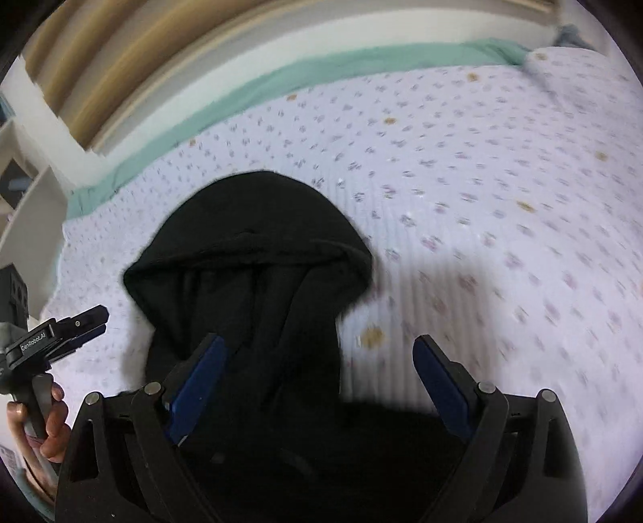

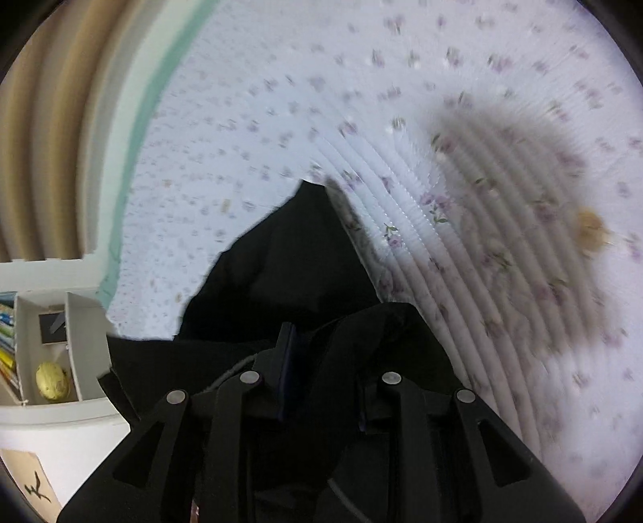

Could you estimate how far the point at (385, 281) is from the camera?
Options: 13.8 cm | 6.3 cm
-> 13.8 cm
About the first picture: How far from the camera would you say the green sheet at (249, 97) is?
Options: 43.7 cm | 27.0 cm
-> 43.7 cm
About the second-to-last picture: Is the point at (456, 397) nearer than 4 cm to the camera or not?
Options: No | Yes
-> No
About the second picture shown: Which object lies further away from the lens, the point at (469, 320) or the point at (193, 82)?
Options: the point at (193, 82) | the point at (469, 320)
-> the point at (193, 82)
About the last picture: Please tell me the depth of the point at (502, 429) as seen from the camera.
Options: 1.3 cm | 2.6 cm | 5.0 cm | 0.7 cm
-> 5.0 cm
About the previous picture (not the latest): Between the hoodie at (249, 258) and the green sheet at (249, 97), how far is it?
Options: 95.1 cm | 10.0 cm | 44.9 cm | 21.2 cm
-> 44.9 cm
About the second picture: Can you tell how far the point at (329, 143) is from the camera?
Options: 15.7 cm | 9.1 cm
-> 15.7 cm
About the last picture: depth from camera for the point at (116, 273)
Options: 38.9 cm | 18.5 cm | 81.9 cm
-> 81.9 cm
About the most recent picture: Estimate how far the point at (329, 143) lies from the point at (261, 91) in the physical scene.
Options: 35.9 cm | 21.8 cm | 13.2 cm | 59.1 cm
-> 13.2 cm
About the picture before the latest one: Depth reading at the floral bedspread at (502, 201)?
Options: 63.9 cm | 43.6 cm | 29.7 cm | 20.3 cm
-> 20.3 cm
